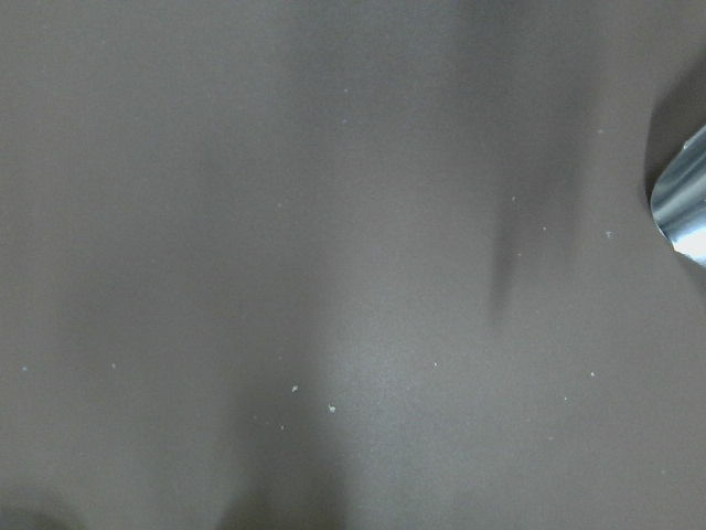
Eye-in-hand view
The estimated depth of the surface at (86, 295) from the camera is 23.1 cm.
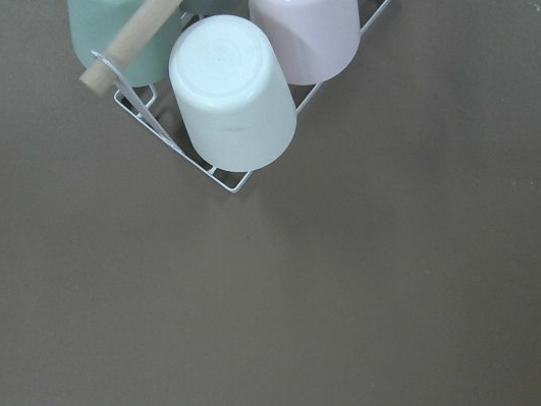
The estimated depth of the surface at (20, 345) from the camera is 39.0 cm.
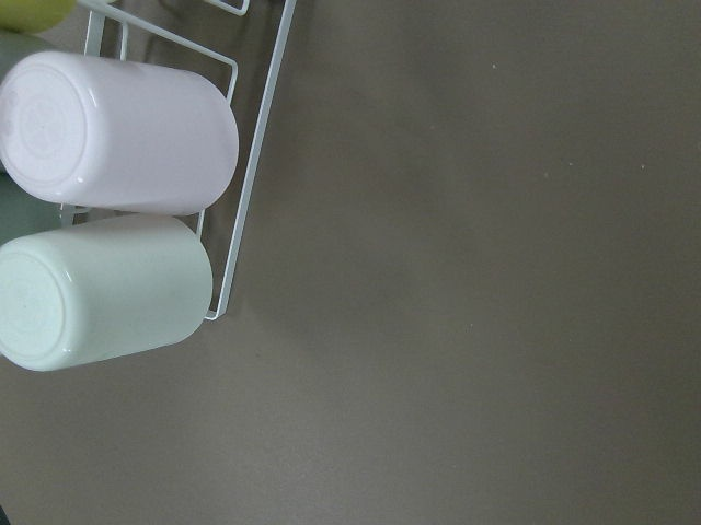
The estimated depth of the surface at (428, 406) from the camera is 35.7 cm.
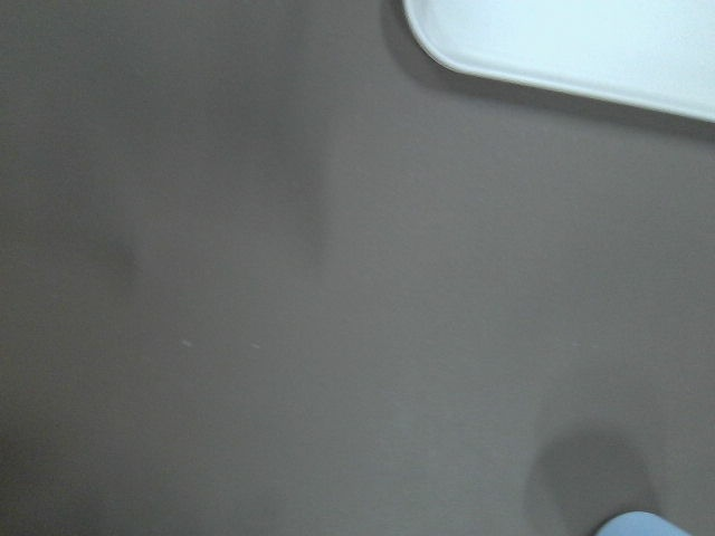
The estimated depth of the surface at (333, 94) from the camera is 24.0 cm.
